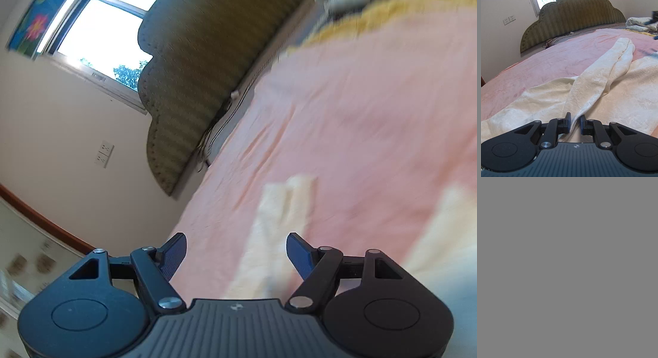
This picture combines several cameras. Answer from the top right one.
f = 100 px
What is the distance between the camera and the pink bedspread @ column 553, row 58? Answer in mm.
482 millimetres
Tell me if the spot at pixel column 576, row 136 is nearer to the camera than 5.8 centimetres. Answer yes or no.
no
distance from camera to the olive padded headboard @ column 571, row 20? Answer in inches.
53.6 inches
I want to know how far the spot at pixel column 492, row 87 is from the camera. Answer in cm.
44.7 centimetres
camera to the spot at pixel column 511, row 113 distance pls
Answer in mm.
206 millimetres
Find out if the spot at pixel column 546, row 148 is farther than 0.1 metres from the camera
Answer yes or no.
no
